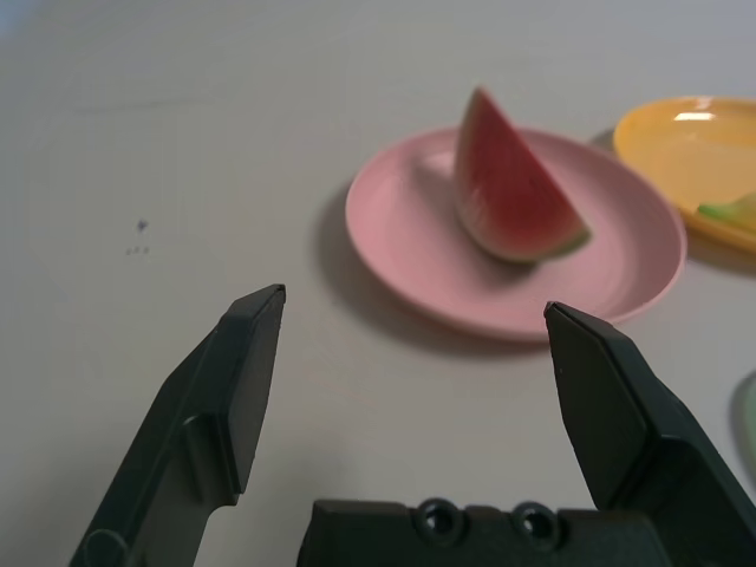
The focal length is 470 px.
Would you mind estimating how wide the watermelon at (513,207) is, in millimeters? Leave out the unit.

54

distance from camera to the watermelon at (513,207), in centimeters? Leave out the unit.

26

